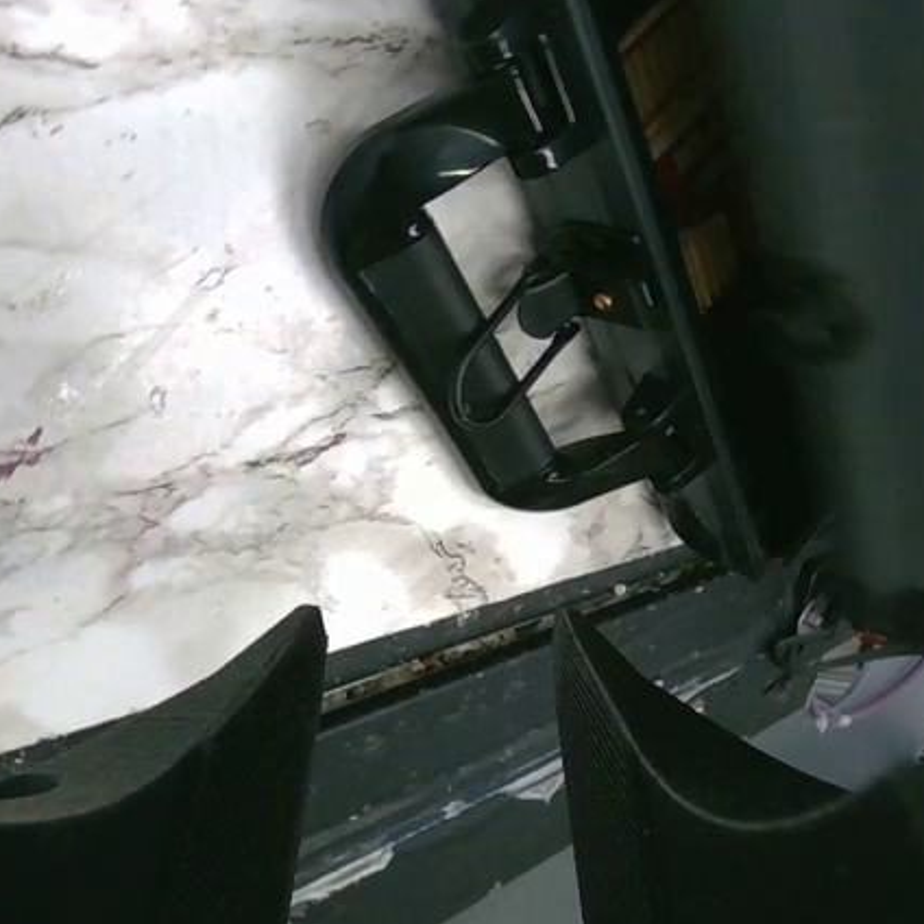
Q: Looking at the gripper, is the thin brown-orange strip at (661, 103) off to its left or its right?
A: right
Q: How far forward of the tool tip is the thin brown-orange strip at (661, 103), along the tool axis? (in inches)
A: 5.9
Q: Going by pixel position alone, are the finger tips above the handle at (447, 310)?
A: no
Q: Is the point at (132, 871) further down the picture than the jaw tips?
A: yes
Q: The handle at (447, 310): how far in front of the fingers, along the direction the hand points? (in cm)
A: 10.0
